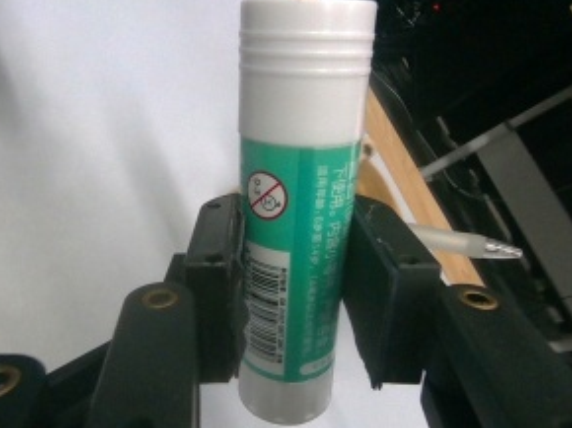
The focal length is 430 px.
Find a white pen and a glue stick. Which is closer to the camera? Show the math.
White pen: at (476, 245), depth ≈ 20.3 cm
Glue stick: at (306, 34), depth ≈ 7.4 cm
Compare the depths: 7.4 < 20.3
Closer to the camera: glue stick
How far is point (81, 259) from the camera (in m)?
0.20
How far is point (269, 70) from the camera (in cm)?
7.8
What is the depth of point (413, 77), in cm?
191.3
